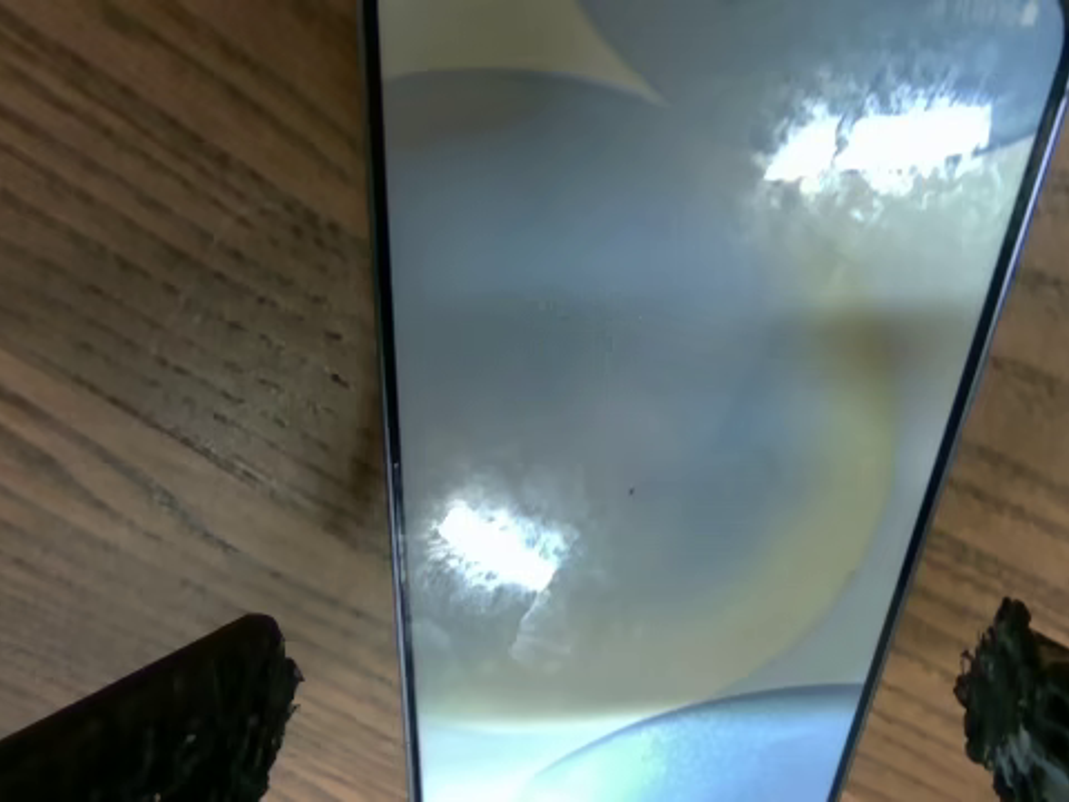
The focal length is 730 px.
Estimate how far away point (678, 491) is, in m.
0.105
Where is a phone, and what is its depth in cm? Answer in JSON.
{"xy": [702, 188], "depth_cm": 8.8}
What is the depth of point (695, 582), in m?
0.111
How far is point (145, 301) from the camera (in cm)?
9.3
